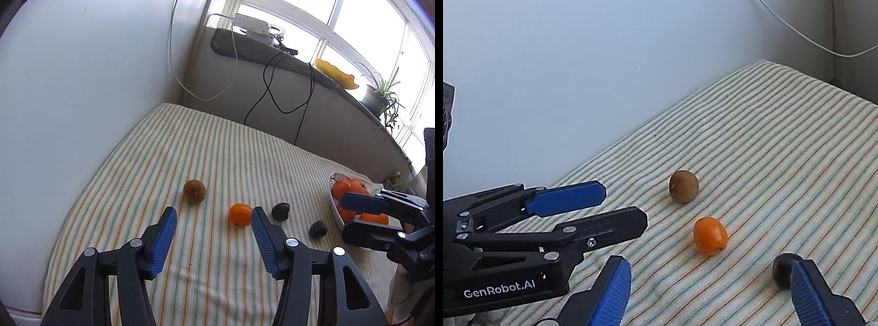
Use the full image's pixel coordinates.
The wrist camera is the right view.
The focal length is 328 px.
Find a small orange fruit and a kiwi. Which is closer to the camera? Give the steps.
Small orange fruit: pixel (710, 236), depth ~ 22.9 cm
Kiwi: pixel (683, 187), depth ~ 27.2 cm
Compare the depths: 22.9 < 27.2
Closer: small orange fruit
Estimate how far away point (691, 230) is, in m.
0.260
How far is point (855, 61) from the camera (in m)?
0.500
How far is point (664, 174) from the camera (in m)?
0.310
